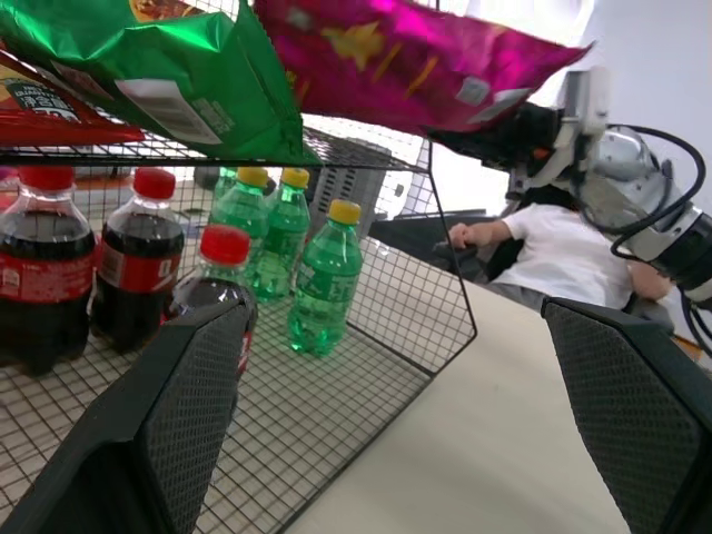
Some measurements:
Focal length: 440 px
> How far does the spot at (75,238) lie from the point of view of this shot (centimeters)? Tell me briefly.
From where the picture was taken, the spot at (75,238) is about 28.8 centimeters away.
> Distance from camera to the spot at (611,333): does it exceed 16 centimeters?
no
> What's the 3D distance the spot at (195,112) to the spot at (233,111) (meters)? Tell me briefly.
Going straight from the spot at (195,112) to the spot at (233,111) covers 0.013 meters.
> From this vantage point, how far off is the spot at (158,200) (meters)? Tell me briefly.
The camera is separated from the spot at (158,200) by 0.322 meters.
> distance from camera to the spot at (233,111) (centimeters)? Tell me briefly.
From where the picture was taken, the spot at (233,111) is about 15.6 centimeters away.
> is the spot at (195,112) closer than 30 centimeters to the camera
yes
